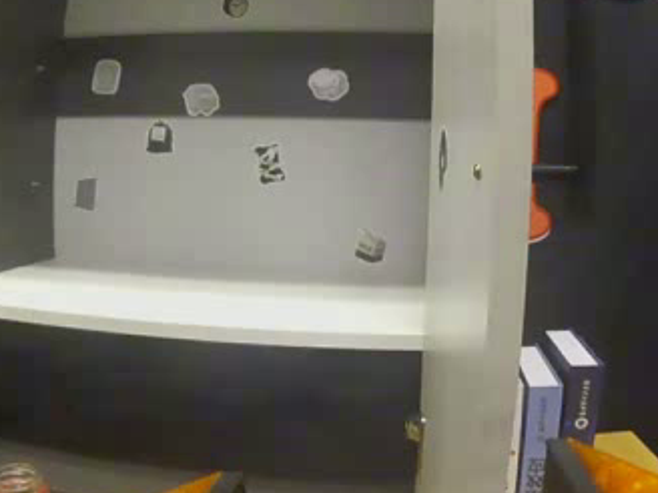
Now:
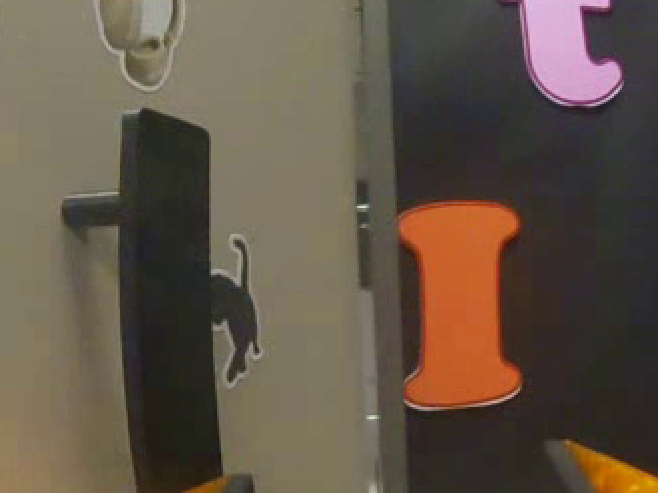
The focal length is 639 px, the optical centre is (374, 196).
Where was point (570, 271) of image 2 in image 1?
[599, 137]
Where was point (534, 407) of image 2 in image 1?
[557, 250]
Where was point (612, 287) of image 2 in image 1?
[634, 154]
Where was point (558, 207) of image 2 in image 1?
[593, 81]
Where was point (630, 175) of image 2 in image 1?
[656, 61]
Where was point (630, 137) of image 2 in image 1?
out of view
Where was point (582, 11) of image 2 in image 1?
out of view
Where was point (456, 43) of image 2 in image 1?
out of view
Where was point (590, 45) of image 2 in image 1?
out of view
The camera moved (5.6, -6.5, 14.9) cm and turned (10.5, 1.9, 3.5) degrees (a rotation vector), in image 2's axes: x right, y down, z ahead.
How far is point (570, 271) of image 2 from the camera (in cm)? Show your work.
In image 1: (599, 137)
Lens distortion: too large to triangulate
Depth by eye ≈ 85.1 cm
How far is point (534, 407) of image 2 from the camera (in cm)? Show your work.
In image 1: (557, 250)
Lens distortion: too large to triangulate
Depth by eye ≈ 81.8 cm
